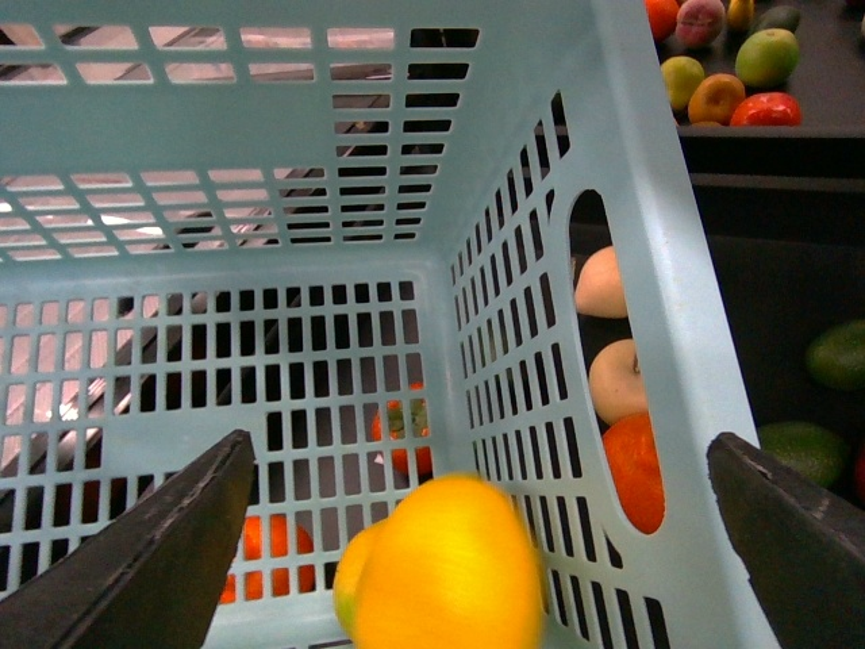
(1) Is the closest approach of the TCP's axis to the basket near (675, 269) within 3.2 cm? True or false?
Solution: False
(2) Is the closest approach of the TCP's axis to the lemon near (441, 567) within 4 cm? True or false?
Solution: False
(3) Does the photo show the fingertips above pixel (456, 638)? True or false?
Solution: True
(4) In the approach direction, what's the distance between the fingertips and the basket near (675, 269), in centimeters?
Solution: 5.3 cm
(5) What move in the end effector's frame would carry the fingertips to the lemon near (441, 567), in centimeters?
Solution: 0.5 cm to the left; 10.2 cm down; 5.0 cm forward
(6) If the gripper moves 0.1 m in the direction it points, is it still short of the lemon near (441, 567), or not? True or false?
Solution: False
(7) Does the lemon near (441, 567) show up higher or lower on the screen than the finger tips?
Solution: Lower
